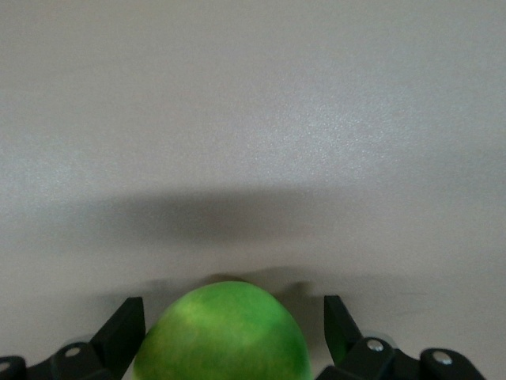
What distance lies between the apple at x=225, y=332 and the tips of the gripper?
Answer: 4.0 cm
